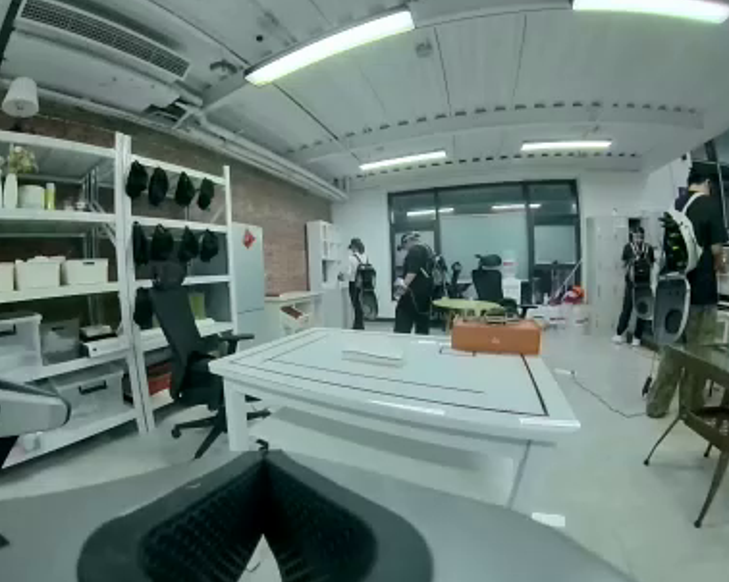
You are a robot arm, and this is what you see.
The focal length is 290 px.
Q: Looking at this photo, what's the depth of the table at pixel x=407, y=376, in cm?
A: 66.5
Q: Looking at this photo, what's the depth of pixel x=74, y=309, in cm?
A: 143.6
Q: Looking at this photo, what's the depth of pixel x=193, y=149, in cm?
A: 268.5
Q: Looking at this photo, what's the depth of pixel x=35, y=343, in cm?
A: 84.2
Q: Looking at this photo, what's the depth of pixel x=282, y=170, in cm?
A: 403.5
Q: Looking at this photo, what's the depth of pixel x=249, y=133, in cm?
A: 349.0
